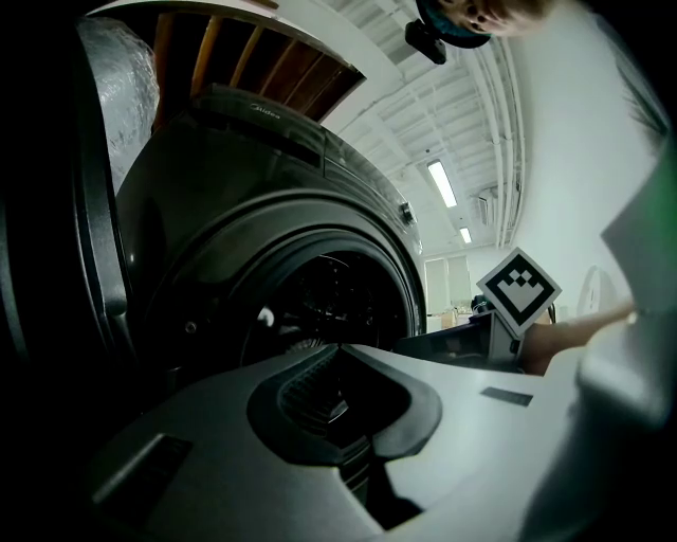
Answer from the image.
Seen from the camera, pixel [278, 155] lies at a depth of 16 cm.
The distance from the camera to pixel [282, 210] is 16 cm.
The picture puts pixel [435, 230] at a depth of 383 cm.
The distance from pixel [339, 152] to pixel [282, 210] is 16 cm.
Of the two, pixel [339, 152] and pixel [273, 244], the one nearest the camera is pixel [273, 244].
The distance of pixel [451, 317] from pixel [435, 230] is about 240 cm.
The scene depth at pixel [451, 317] is 374 cm.
The estimated distance from pixel [273, 244] to pixel [278, 155] is 11 cm.
